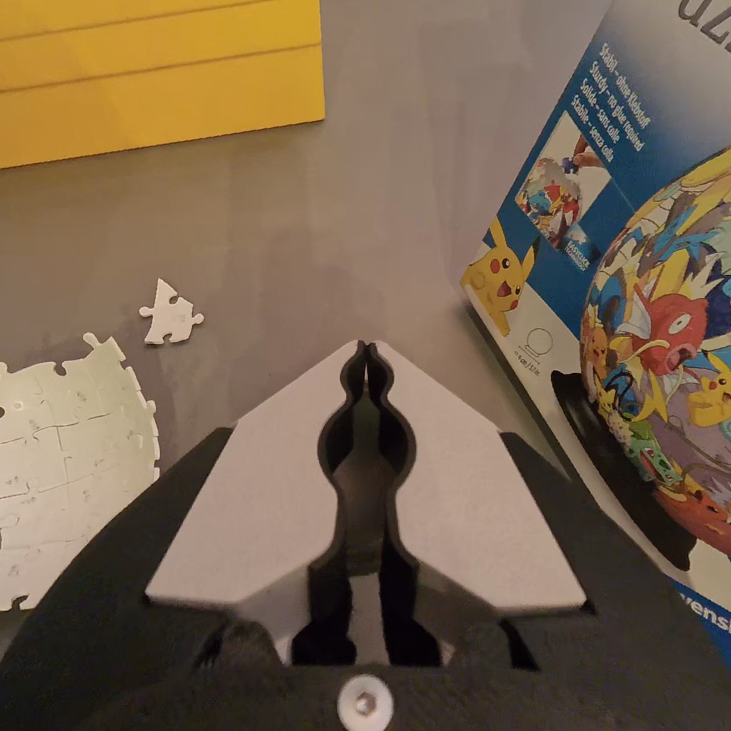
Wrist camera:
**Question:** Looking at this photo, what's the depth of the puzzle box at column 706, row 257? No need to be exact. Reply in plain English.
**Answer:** Approximately 13 cm.

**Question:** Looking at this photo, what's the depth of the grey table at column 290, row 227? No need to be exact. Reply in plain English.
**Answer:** Approximately 28 cm.

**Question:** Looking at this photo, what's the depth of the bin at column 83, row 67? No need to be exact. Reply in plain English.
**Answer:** Approximately 27 cm.

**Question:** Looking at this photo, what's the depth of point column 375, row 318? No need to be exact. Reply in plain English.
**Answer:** Approximately 25 cm.

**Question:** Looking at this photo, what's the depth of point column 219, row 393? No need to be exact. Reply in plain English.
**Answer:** Approximately 23 cm.

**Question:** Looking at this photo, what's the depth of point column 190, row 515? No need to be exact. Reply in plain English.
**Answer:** Approximately 7 cm.

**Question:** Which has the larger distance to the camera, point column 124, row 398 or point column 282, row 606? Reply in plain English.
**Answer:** Point column 124, row 398 sits farther back.

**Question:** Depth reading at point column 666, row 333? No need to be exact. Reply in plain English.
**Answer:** It's about 15 cm away.

